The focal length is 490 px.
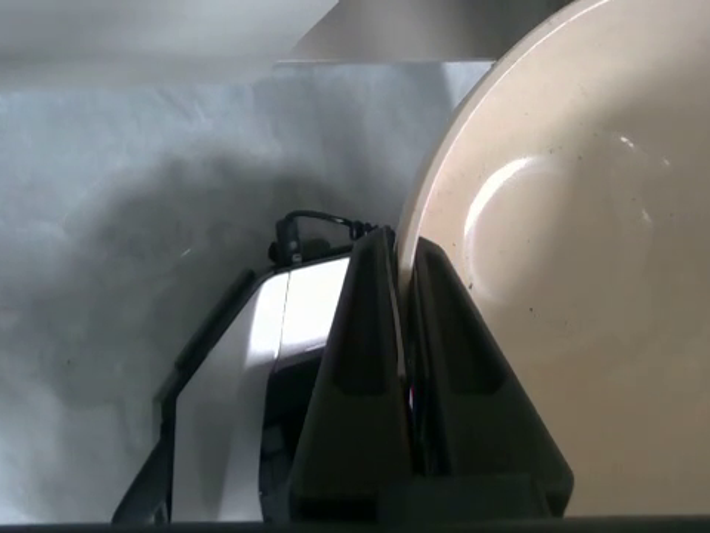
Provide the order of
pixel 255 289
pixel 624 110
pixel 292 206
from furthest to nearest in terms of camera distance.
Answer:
pixel 292 206 → pixel 255 289 → pixel 624 110

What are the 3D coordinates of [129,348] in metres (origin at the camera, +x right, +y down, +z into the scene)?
(-0.303, 0.110, 0.646)

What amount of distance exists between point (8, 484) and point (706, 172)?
772 millimetres

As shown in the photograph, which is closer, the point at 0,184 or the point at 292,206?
the point at 0,184

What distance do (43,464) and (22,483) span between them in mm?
31

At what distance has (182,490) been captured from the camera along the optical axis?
475mm

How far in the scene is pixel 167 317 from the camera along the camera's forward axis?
0.663m

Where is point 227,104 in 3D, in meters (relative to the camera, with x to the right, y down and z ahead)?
(-0.177, -0.224, 0.669)

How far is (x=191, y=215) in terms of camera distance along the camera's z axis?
2.168 ft

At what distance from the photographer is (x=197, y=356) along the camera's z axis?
0.475m

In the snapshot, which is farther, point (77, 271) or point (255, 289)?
point (77, 271)

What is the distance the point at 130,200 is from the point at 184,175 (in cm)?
7.5

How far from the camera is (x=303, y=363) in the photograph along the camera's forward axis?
50.5cm

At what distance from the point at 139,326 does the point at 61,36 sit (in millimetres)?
388

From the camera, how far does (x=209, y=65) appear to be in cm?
49.2

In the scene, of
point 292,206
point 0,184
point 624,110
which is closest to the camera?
point 624,110

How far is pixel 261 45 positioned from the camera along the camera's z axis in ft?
1.489

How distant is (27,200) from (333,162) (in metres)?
0.406

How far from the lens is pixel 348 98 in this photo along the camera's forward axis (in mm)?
752

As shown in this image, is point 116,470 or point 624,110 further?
point 116,470

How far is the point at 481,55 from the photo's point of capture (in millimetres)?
708

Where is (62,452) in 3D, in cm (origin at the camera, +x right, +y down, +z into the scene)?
(-38.3, 24.3, 62.6)

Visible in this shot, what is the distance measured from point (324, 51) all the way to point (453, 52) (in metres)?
0.202
